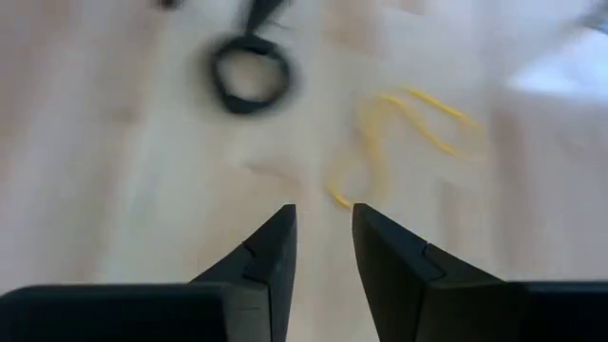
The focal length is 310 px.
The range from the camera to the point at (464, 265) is 6.4 cm.
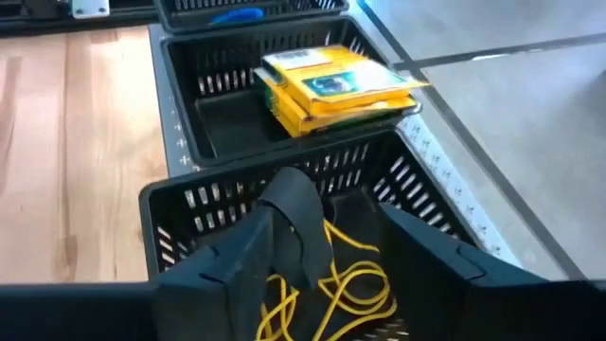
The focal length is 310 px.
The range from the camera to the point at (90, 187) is 34.5 cm.
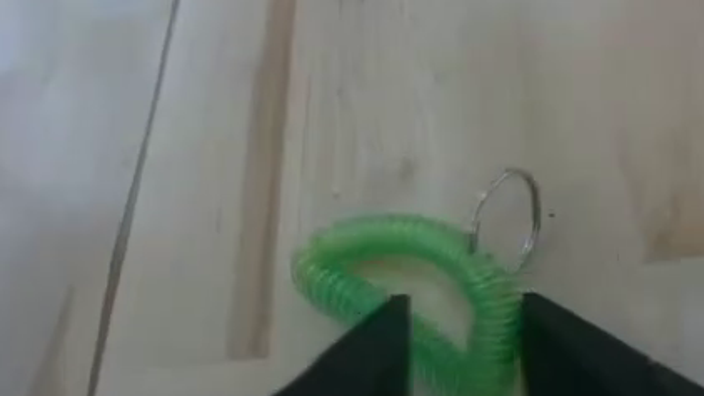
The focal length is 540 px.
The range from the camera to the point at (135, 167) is 16.9 cm.
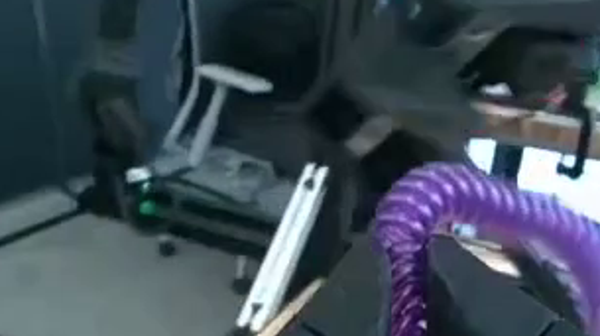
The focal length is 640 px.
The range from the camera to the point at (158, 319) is 213.9 cm.
